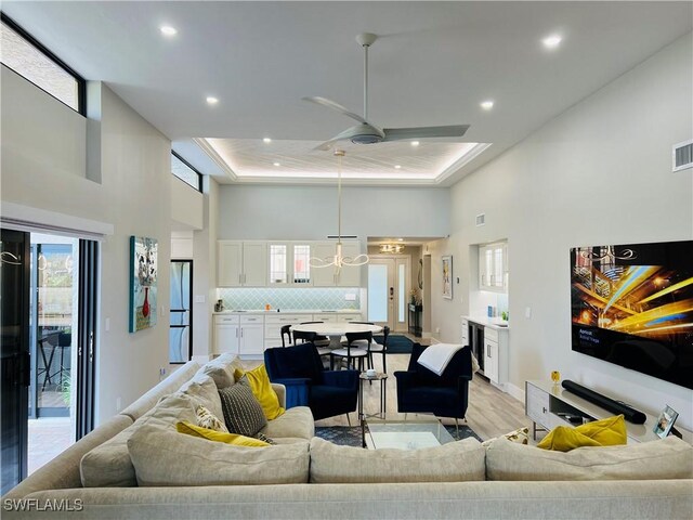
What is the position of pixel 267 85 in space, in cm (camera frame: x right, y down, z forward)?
(-72, -160, 382)

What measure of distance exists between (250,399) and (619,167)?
3582 millimetres

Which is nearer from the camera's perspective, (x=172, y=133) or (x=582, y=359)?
(x=582, y=359)

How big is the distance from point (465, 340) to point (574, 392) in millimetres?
3348

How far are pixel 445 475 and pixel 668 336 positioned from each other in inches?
91.5

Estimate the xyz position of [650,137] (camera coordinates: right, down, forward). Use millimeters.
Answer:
(2370, -959, 3258)

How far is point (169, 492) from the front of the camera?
1.57 m

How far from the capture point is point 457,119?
4664 mm

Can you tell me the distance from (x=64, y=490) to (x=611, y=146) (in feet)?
14.6

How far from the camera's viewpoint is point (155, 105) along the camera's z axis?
4344mm

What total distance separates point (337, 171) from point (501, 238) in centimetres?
346

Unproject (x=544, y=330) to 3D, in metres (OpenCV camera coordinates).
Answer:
(2.28, 0.82, 4.81)

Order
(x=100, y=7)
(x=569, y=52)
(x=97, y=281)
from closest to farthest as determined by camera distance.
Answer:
(x=100, y=7) → (x=569, y=52) → (x=97, y=281)

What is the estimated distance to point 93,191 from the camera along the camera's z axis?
12.3 ft

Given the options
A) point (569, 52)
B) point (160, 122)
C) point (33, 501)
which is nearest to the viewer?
point (33, 501)

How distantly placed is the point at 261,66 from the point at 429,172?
527 centimetres

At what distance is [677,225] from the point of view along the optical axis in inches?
118

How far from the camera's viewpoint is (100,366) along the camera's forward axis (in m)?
3.88

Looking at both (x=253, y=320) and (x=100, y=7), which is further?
(x=253, y=320)

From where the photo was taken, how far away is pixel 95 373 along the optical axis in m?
3.84

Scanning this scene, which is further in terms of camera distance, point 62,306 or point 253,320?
point 253,320

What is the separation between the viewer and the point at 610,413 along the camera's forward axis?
10.7 feet

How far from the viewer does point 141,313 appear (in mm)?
4590
